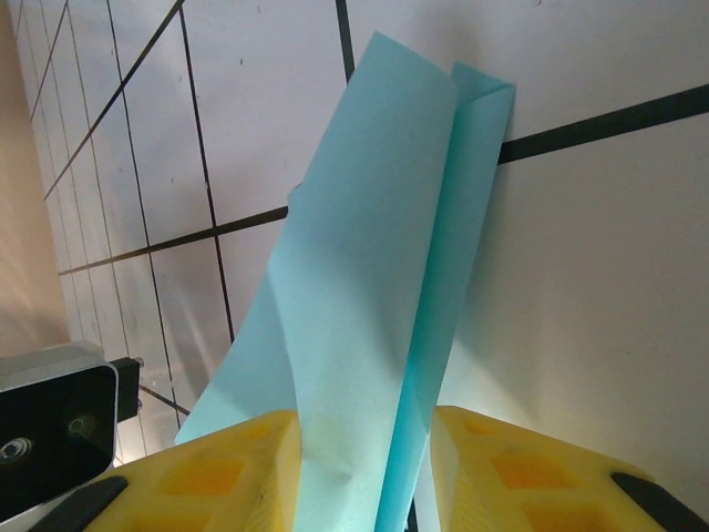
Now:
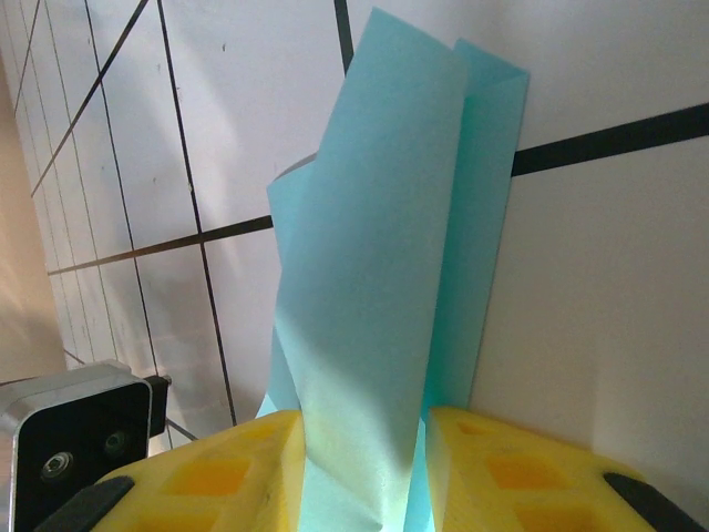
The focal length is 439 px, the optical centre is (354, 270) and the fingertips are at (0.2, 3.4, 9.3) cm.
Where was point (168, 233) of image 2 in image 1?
[184, 228]
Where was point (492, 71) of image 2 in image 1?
[482, 85]
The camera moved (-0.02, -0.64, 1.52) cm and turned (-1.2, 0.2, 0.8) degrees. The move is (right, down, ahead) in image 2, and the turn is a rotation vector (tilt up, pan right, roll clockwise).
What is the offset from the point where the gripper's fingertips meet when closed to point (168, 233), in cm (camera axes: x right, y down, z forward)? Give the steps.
Match in image 1: (184, 228)
Lens distortion: small
Without the rotation = (184, 228) rotated by (1.2, -0.2, -0.8) degrees = (181, 221)
Shift in x = 181 - 168 = 13 px
Pixels from centre = 181 - 354 = -173 px
Depth = (focal length · move right - pixels from centre · move ahead) / shift = (439 · (-0.02) - (-173) · 1.52) / 13 = (-8.78 - (-262.96)) / 13 = 254.18 / 13 = 19.6 cm
Right of the camera = (x - centre x) · depth / focal length = (168 - 354) · 19.6 / 439 = -8.3 cm
Down from the camera = (y - centre y) · depth / focal length = (233 - 270) · 19.6 / 439 = -1.7 cm
Offset = (right, down, depth) - fingertips = (-8.3, -1.7, 19.6) - (0.2, 3.4, 9.3) = (-8.5, -5.1, 10.3) cm
Between the fingers? no
